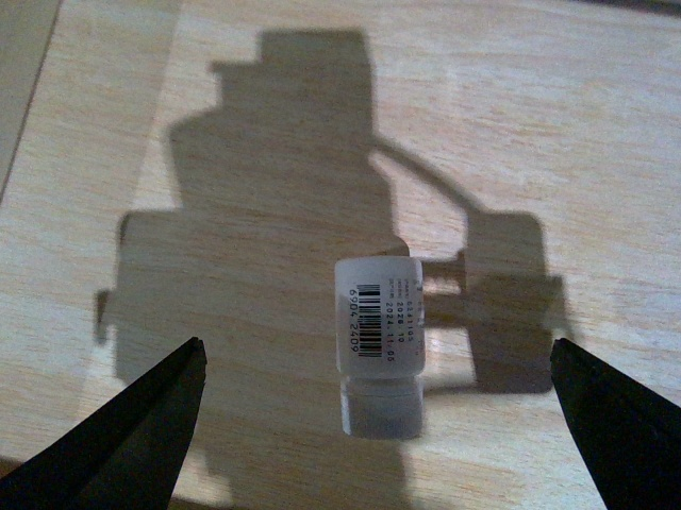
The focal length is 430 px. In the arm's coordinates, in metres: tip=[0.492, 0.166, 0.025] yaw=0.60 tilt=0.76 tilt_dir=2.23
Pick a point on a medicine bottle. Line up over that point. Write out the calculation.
Medicine bottle: at (381, 346)
Going straight down, the gripper lands at: (371, 356)
Gap right in the picture: about 0.003 m
Gap up in the picture: about 0.003 m
Picture right, in the arm's axes = (cos(yaw), sin(yaw)) = (cos(0.60), sin(0.60)) = (0.825, 0.565)
Picture up, in the arm's axes = (-sin(yaw), cos(yaw)) = (-0.565, 0.825)
Move = gap right * picture right + gap up * picture up = 0.003 * (0.825, 0.565) + 0.003 * (-0.565, 0.825) = (0.001, 0.004) m
New position = tip + move = (0.492, 0.166) + (0.001, 0.004) = (0.493, 0.170) m
Distance to move = sqrt(0.001^2 + 0.004^2) = 0.004 m
Already lined up (within 0.02 m)? 0.004 < 0.02, so yes
